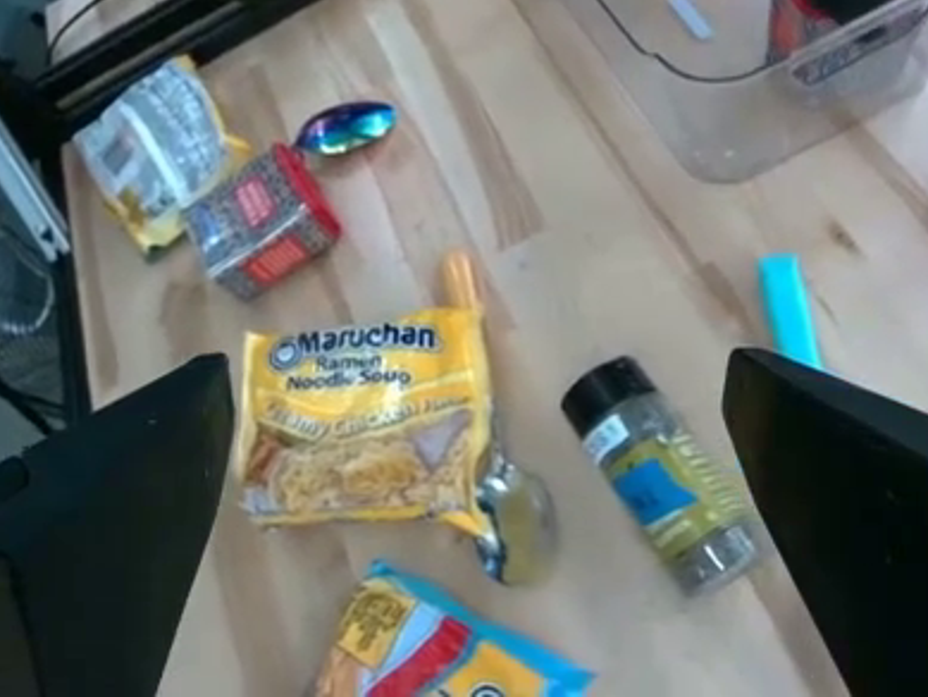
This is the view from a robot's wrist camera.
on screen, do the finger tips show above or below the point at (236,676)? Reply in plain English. In the image, the finger tips are above the point at (236,676).
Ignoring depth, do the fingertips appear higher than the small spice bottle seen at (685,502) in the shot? Yes.
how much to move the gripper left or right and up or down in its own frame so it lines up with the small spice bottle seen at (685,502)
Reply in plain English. Aligning the claw with the small spice bottle seen at (685,502) in the tool frame takes 10 cm right and 15 cm down.
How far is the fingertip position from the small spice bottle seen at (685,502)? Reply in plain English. About 25 cm from the small spice bottle seen at (685,502).
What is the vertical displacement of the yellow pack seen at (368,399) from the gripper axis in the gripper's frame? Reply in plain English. Target offset 15 cm down.
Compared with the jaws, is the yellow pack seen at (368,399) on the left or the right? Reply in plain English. My answer: left.
